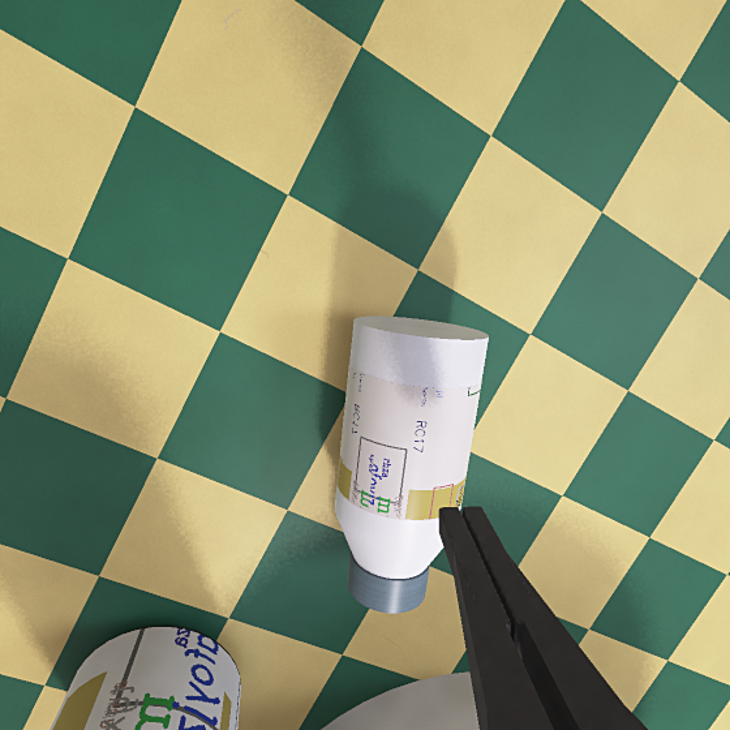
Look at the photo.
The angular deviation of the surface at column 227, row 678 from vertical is 0°.
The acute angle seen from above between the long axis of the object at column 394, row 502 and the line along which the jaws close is 83°.
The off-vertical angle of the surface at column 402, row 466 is 73°.
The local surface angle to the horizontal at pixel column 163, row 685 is 90°.
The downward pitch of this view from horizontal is 74°.
